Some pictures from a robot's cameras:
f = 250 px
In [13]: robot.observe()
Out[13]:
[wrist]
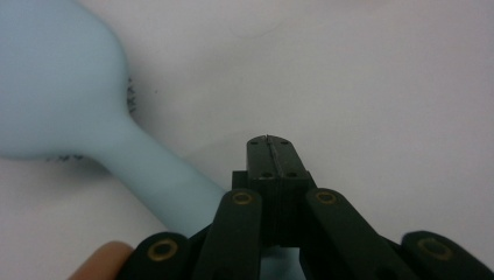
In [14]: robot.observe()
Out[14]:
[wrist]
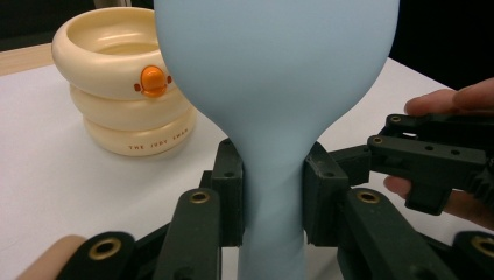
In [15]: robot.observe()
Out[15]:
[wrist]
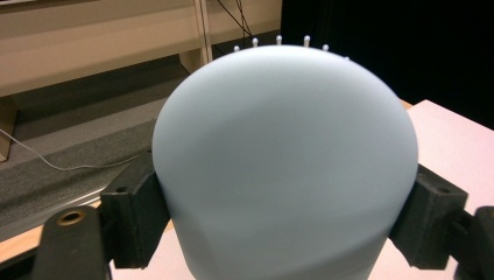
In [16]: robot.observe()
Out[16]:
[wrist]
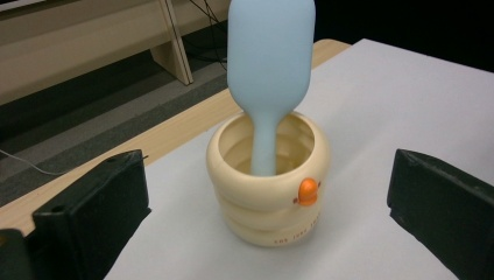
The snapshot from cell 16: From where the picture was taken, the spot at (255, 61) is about 0.205 m away.
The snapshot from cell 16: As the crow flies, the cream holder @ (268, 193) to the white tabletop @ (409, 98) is 0.327 m.
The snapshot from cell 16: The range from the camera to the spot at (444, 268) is 0.216 m.
